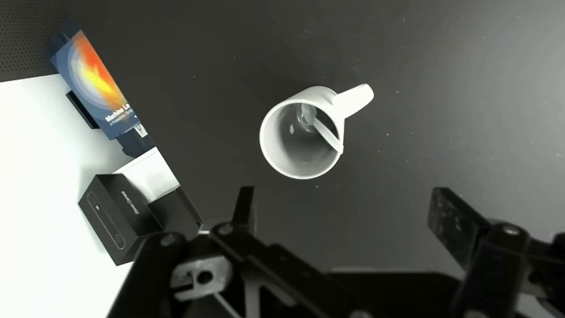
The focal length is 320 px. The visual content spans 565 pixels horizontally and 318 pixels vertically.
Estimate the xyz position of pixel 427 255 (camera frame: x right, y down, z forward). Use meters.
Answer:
(0.215, 0.141, 0.483)

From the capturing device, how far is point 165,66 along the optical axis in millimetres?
474

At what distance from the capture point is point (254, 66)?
17.32 inches

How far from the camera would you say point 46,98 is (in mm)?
834

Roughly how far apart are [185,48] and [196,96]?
6.8 cm

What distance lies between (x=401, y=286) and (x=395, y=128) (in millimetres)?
361

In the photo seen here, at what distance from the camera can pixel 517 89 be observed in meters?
0.372

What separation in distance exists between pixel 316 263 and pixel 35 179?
2.186 feet

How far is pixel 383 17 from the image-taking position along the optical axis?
14.95 inches

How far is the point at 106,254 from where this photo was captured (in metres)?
0.814

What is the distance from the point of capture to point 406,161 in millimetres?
437

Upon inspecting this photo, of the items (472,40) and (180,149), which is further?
(180,149)

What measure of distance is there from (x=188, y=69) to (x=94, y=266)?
592mm

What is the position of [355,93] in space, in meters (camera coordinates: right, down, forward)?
(0.073, -0.067, 0.325)

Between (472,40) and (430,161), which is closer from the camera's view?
(472,40)

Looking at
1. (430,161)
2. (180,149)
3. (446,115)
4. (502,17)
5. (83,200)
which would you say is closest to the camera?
(502,17)

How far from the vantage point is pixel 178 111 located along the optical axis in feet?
1.628

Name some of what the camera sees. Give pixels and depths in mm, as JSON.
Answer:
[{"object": "mug", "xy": [291, 148], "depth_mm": 396}, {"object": "spoon", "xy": [326, 132], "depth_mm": 341}]
